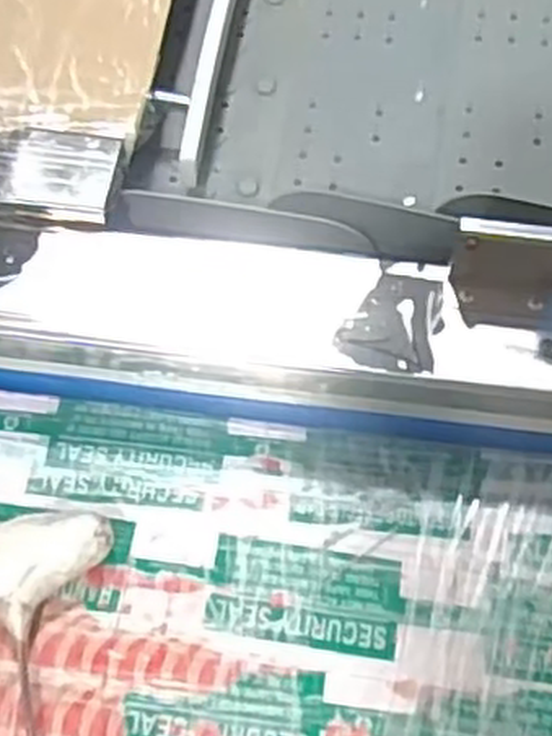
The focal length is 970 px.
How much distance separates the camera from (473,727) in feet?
1.81

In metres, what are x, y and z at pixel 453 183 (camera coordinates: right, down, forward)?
(0.124, -0.129, 0.661)

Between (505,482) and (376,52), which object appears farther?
(376,52)

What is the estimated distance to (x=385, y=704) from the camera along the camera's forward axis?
0.56 m

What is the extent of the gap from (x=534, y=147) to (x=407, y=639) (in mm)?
344

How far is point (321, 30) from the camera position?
0.74 m

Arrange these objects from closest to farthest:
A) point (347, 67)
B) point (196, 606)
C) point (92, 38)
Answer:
point (196, 606) → point (92, 38) → point (347, 67)

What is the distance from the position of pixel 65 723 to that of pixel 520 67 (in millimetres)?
535

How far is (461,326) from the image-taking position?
56.1 centimetres

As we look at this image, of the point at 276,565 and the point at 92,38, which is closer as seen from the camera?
the point at 276,565

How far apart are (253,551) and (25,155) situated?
0.919 ft

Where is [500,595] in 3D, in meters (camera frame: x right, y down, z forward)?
(0.130, 0.129, 0.577)

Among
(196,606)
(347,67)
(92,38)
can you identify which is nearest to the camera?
(196,606)

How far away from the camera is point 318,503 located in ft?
1.97

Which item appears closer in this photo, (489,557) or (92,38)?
(489,557)

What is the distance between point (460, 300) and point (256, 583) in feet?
0.67

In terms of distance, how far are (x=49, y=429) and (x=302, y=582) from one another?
0.18 metres

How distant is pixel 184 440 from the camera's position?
618 mm

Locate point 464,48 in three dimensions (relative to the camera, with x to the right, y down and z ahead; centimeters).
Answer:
(14.6, -24.7, 72.0)

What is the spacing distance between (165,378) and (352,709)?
0.702 feet

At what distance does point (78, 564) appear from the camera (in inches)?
22.20

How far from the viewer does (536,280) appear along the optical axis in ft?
1.86

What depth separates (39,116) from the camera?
62.5 cm
